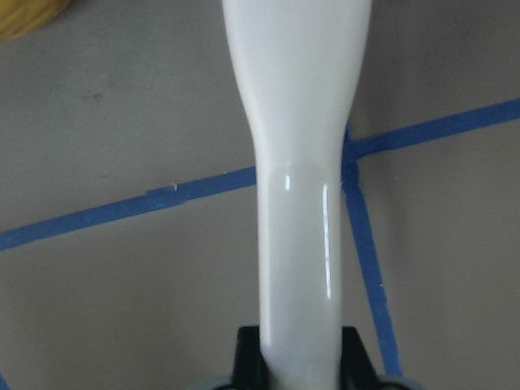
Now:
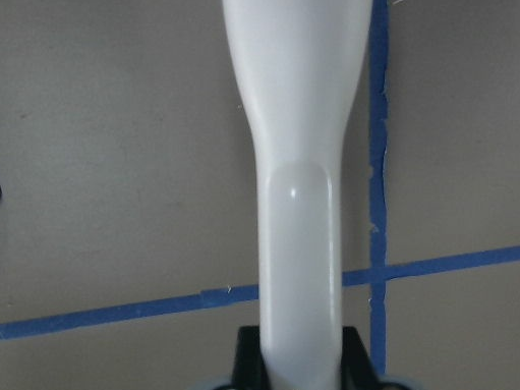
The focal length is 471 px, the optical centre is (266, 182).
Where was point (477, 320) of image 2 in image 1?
[486, 198]
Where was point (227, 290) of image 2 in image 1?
[173, 189]
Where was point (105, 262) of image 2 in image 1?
[40, 169]
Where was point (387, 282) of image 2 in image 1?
[359, 160]
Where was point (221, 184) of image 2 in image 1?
[135, 67]
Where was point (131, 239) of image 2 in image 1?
[59, 142]
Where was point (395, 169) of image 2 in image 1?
hidden
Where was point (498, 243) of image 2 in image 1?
[496, 96]
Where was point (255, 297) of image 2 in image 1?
[207, 194]
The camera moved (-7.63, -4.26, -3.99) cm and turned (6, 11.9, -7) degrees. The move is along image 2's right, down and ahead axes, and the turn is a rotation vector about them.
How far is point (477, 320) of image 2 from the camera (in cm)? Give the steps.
In image 1: (486, 198)
Lens distortion: small
Without the rotation = (486, 198) rotated by (-6, -11.9, 7) degrees = (372, 264)
Disparity in x = 372 − 477 = -105 px
Pixels from centre = 372 − 266 = 106 px
Depth = (focal length × move right − pixels from centre × move ahead) ÷ disparity = (471 × (-7.63) − 106 × (-3.99)) ÷ (-105) = (-3593.73 − (-422.94)) ÷ (-105) = -3170.79 ÷ (-105) = 30.2 cm
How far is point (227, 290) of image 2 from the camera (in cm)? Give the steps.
In image 1: (173, 189)
Lens distortion: small
Without the rotation = (173, 189) rotated by (-6, -11.9, 7) degrees = (61, 222)
Disparity in x = 61 − 227 = -166 px
Pixels from centre = 61 − 266 = -205 px
Depth = (focal length × move right − pixels from centre × move ahead) ÷ disparity = (471 × (-7.63) − (-205) × (-3.99)) ÷ (-166) = (-3593.73 − 817.95) ÷ (-166) = -4411.68 ÷ (-166) = 26.6 cm
